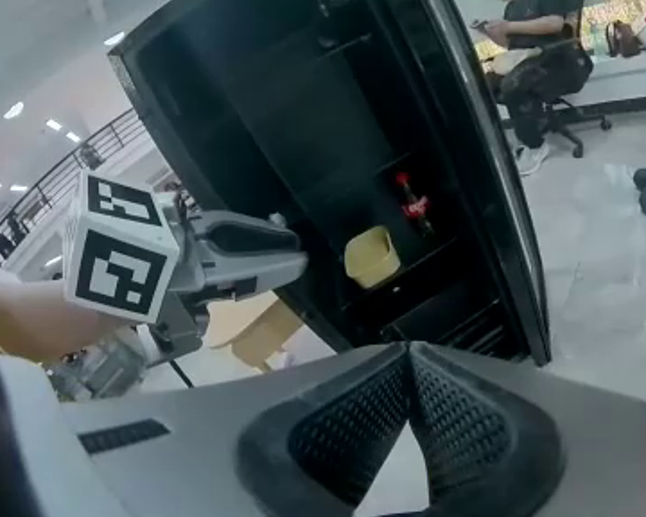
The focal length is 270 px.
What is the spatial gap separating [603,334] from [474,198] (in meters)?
0.617

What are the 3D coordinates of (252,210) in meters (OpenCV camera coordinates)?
(-0.121, -0.077, 0.470)

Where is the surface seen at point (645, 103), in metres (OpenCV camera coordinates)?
(1.871, -0.908, 0.700)

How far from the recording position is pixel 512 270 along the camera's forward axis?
1.316 ft

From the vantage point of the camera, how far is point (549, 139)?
119.4 cm

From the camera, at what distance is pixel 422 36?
0.241 metres

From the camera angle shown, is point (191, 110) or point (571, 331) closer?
point (191, 110)

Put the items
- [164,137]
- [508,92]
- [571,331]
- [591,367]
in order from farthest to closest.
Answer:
[508,92]
[571,331]
[591,367]
[164,137]

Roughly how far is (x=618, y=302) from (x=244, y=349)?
110.2cm

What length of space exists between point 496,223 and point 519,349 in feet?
1.492

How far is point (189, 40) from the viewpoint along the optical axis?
0.326 metres

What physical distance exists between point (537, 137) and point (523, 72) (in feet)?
1.197

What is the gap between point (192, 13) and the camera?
0.895 feet

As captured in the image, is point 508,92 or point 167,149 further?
point 508,92

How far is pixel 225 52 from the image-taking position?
1.357 feet

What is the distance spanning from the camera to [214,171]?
1.334 ft

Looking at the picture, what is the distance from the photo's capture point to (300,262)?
10.20 inches

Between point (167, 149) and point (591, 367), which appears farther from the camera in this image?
point (591, 367)

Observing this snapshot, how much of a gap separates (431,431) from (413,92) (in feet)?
1.221

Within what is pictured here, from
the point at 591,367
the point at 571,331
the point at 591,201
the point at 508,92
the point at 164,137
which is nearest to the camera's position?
the point at 164,137

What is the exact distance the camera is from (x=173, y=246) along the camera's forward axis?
0.188m

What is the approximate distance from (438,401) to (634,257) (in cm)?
100.5

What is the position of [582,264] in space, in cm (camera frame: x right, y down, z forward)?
(84.1, 5.4, 63.8)
